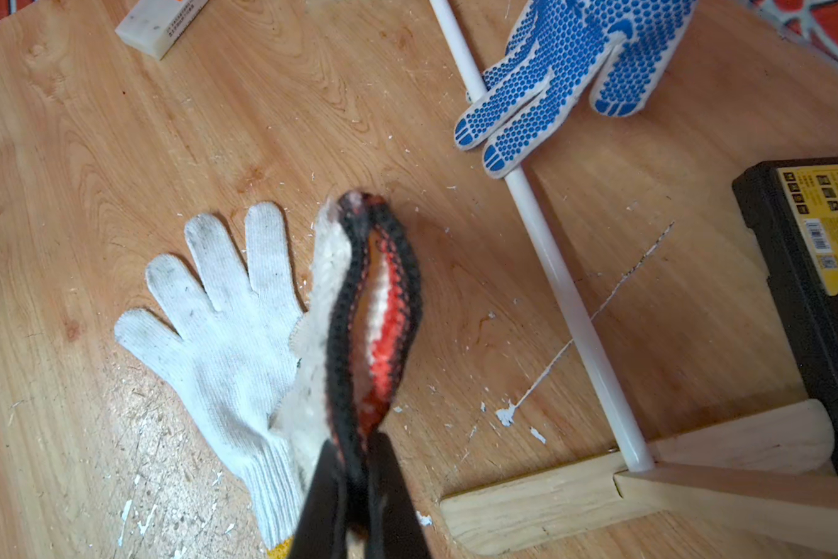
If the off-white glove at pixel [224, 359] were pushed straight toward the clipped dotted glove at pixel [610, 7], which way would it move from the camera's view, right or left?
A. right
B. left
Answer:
A. right
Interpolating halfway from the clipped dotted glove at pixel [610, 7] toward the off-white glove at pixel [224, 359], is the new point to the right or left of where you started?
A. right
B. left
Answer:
B. left
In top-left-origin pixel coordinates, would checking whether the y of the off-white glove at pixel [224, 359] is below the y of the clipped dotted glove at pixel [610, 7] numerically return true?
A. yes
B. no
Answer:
B. no
